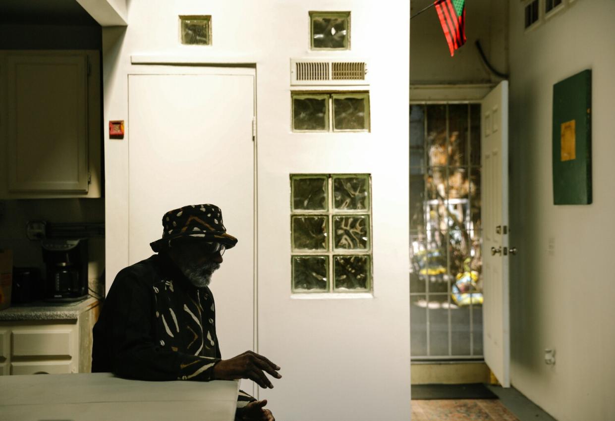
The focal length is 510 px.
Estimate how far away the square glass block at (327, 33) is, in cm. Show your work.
Edge pixels: (310, 30), (350, 30)
True size ≈ 22.8 cm
Apparent size = 350 - 310 = 40 px
Depth = focal length * true size / apparent size = 510 * 22.8 / 40 = 290.7 cm
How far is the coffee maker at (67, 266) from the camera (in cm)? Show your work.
Edge pixels: (64, 239), (64, 301)
True size ≈ 37.3 cm
Apparent size = 301 - 239 = 62 px
Depth = focal length * true size / apparent size = 510 * 37.3 / 62 = 306.8 cm
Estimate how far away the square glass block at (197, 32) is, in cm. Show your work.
Edge pixels: (180, 30), (211, 30)
True size ≈ 17.6 cm
Apparent size = 211 - 180 = 31 px
Depth = focal length * true size / apparent size = 510 * 17.6 / 31 = 289.5 cm
